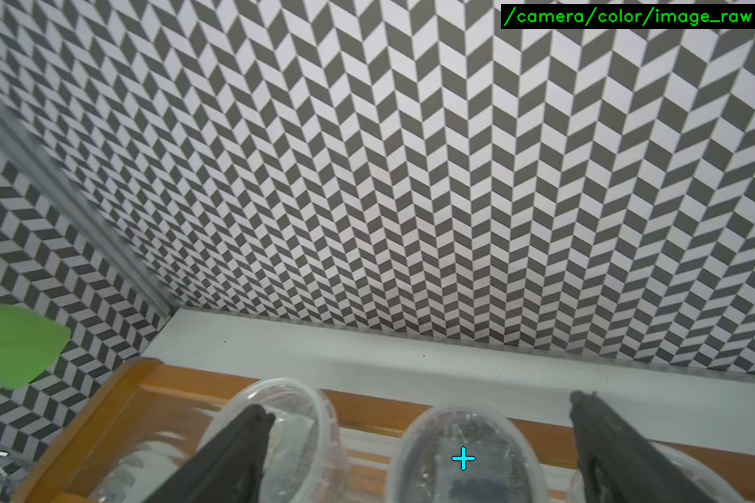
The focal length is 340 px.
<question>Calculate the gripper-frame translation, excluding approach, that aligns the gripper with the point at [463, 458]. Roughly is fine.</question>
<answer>Translate 3 centimeters to the right and 7 centimeters down.</answer>
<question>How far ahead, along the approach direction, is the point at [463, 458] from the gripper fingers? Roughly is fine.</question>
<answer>Around 3 centimeters forward.</answer>
